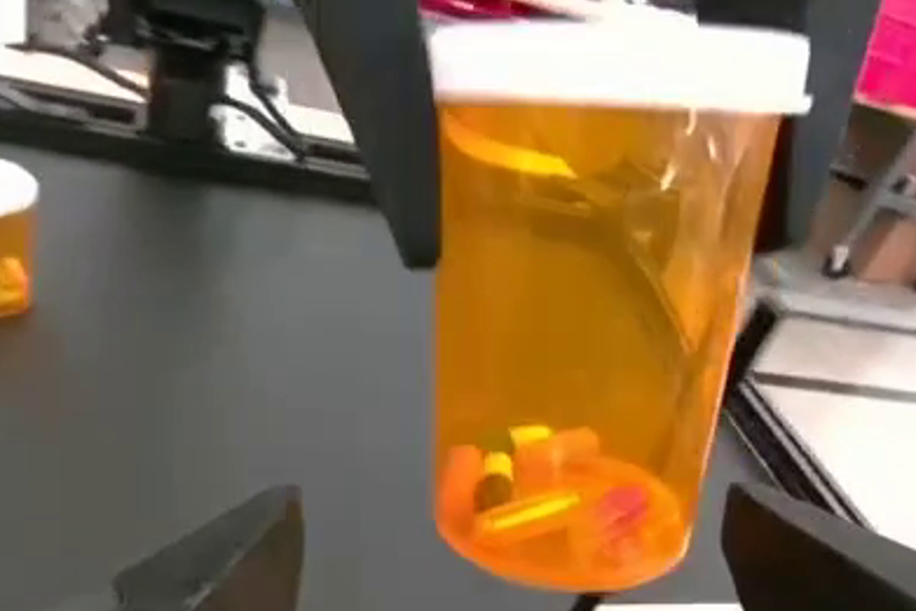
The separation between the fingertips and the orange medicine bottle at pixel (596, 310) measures 37 millimeters.
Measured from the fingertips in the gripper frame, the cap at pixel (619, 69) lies 7 millimeters right, 58 millimeters up and 17 millimeters back.
